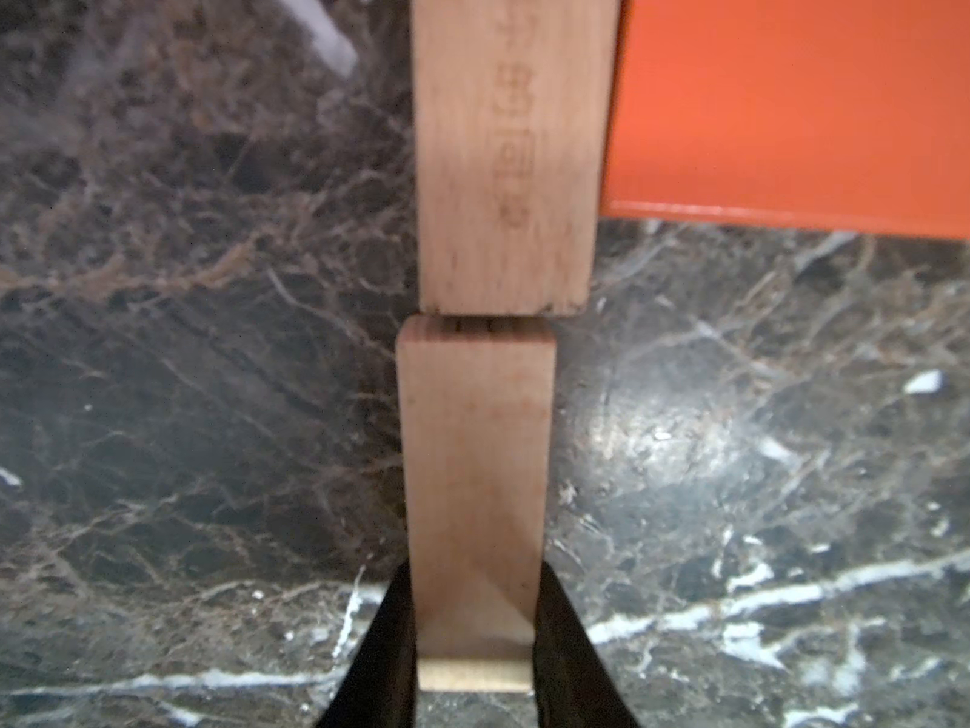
(1) The orange block sideways from the fingers: how far? [centimetres] Leave out the unit. Count right as positive.
Solution: 4.8
